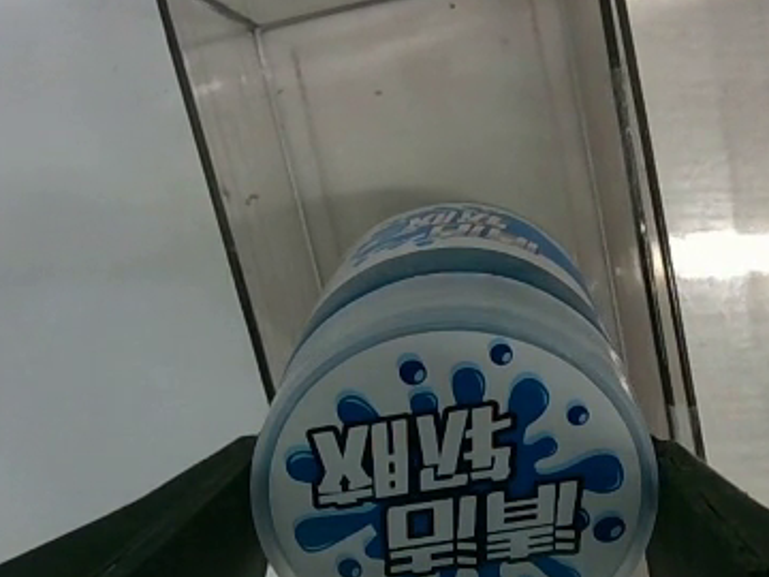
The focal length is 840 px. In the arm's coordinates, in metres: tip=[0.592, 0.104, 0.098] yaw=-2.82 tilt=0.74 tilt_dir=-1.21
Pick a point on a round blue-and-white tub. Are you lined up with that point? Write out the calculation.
Round blue-and-white tub: at (451, 533)
Going straight down, the gripper lands at: (453, 457)
Gap right in the image ≈ 0.002 m
Gap up in the image ≈ -0.004 m
Image right, in the arm's axes = (cos(yaw), sin(yaw)) = (cos(-2.82), sin(-2.82)) = (-0.949, -0.316)
Image up, in the arm's axes = (-sin(yaw), cos(yaw)) = (0.316, -0.949)
Move = gap right · image right + gap up · image up = 0.002 · (-0.949, -0.316) + (-0.004) · (0.316, -0.949) = (-0.003, 0.003) m
Target = tip + move = (0.592, 0.104) + (-0.003, 0.003) = (0.589, 0.107) m
Length of the move = √((-0.003)² + 0.003²) = 0.004 m
Lined up (within 0.02 m)? 0.004 < 0.02, so yes
